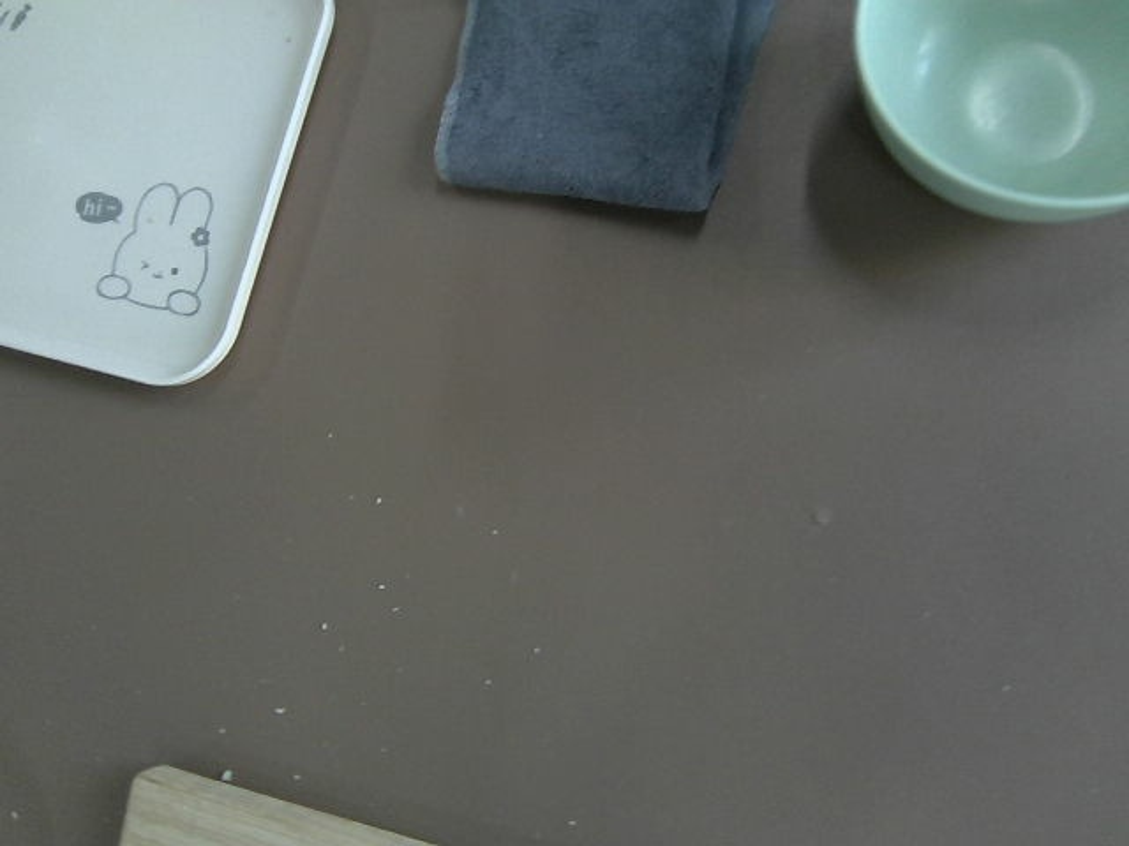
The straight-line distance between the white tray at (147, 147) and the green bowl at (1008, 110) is 394 millimeters.
